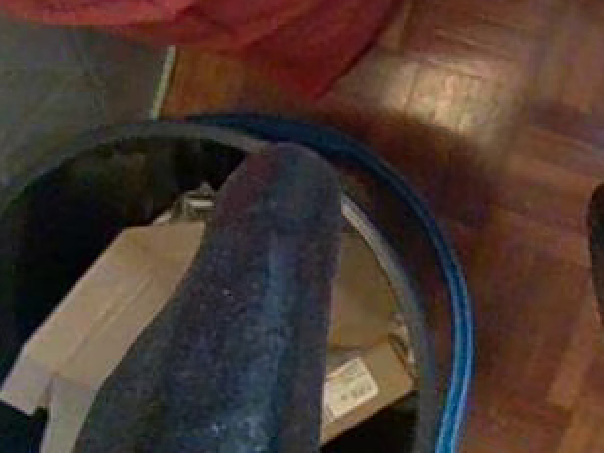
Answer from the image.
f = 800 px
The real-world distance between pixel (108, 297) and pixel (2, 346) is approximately 7.1 cm.
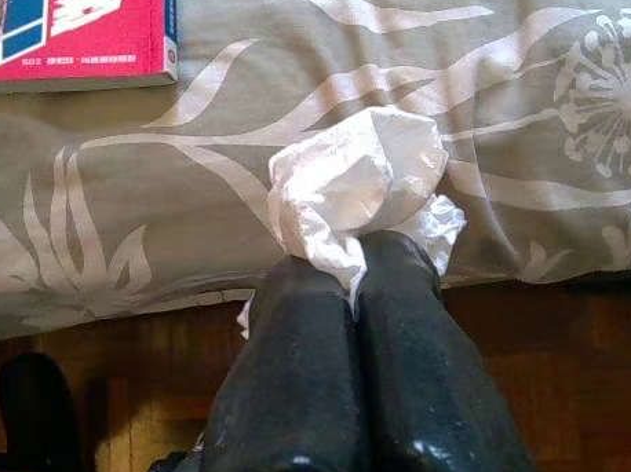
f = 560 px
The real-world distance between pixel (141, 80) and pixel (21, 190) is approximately 8.0 cm.
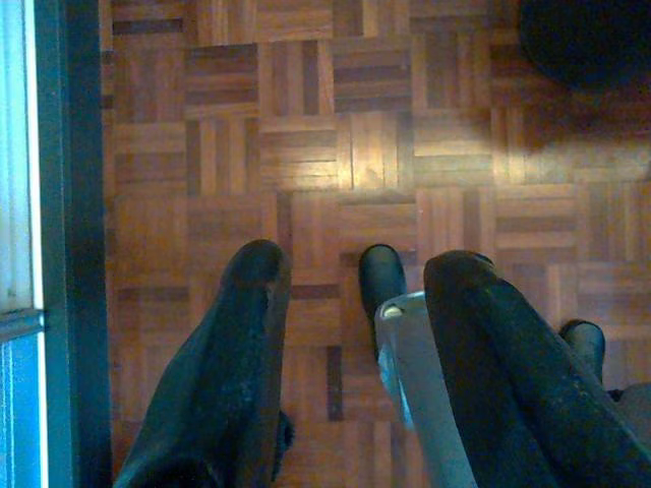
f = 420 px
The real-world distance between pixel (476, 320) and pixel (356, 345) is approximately 60.1 cm.
